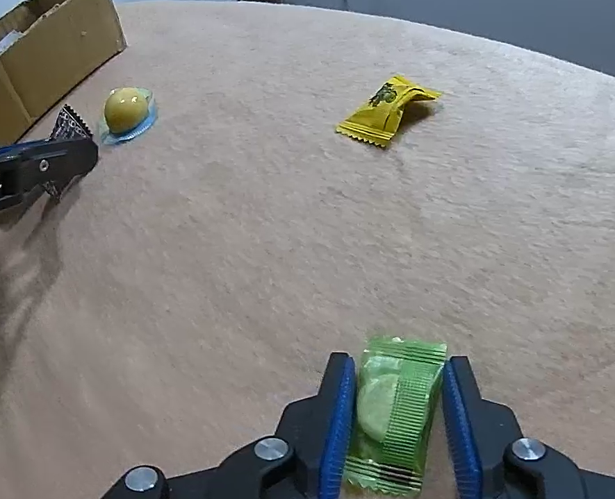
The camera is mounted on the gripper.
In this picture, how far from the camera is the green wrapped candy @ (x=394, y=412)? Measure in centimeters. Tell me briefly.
Around 10.8 cm.
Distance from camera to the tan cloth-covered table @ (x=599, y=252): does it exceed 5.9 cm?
Yes
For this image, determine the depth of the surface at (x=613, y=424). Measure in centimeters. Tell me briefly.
9.7 cm, roughly.
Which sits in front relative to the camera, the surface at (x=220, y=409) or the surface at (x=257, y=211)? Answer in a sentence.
I'd say the surface at (x=220, y=409).
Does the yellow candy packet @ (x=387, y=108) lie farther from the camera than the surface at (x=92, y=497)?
Yes
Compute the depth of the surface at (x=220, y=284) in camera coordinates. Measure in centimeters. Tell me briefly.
About 15.0 cm.
